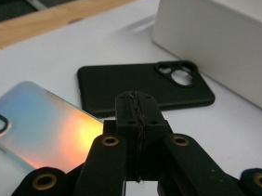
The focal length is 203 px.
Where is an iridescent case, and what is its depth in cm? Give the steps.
Location: (38, 127)
Opposite edges: (16, 161), (56, 96)
Size in the image = √((56 - 16)² + (161 - 96)²) = 76 px
Real size ≈ 7.3 cm
Depth = focal length × real size / size in the image = 203 × 7.3 / 76 = 19.5 cm
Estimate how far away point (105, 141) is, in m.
0.07
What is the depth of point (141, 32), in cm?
34.1
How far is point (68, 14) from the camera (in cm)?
39.0
